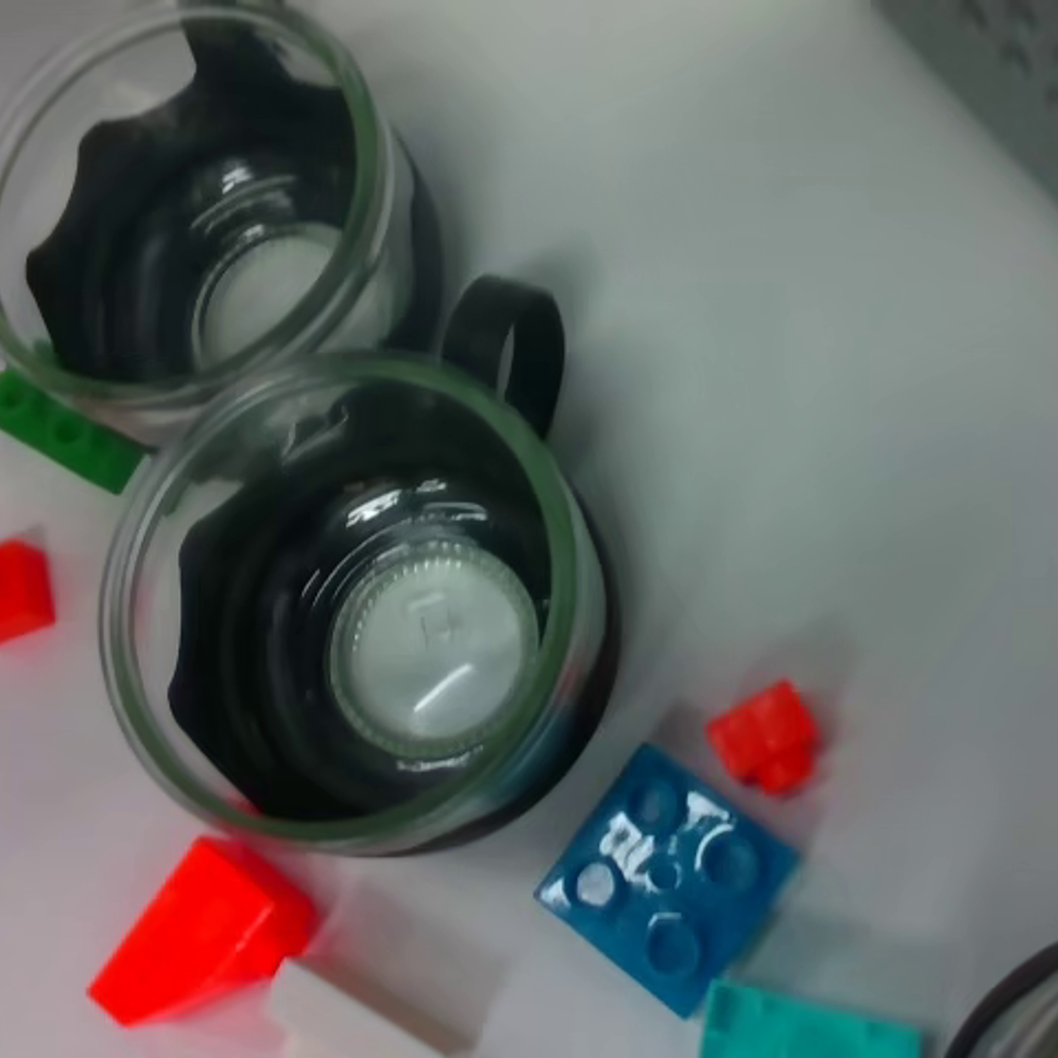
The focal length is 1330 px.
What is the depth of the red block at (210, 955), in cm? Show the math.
Physical size: about 2.1 cm
Edges: (146, 908), (247, 982)
Size in pixels = sqrt((247 - 146)^2 + (982 - 908)^2) = 125 px
Depth = focal length * physical size / size in pixels = 1330 * 2.1 / 125 = 22.3 cm
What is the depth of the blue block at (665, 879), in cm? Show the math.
Physical size: about 3.1 cm
Edges: (587, 820), (745, 940)
Size in pixels = sqrt((745 - 587)^2 + (940 - 820)^2) = 198 px
Depth = focal length * physical size / size in pixels = 1330 * 3.1 / 198 = 20.8 cm
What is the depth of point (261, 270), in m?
0.269
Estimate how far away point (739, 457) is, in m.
0.238
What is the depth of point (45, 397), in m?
0.263
